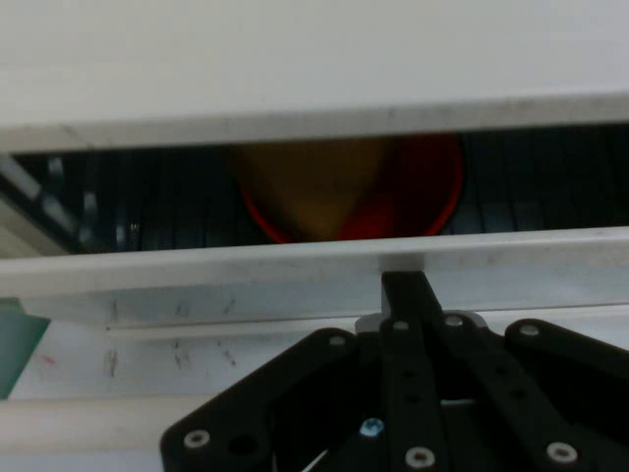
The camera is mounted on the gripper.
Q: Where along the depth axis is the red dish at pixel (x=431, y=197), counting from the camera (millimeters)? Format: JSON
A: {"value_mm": 352}
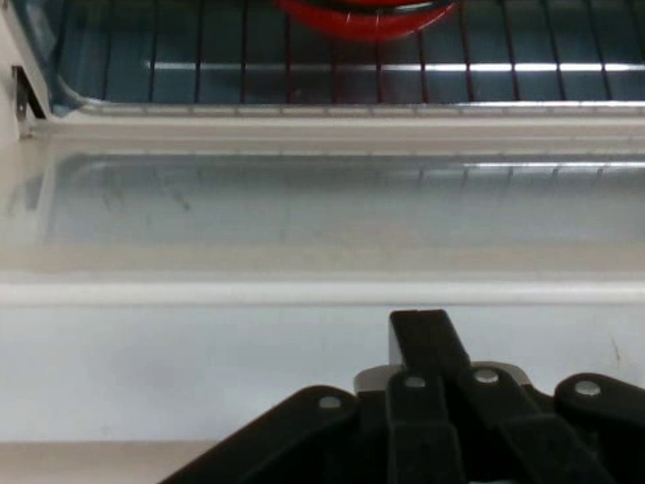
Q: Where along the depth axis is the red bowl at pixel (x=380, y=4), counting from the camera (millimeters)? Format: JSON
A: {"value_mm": 356}
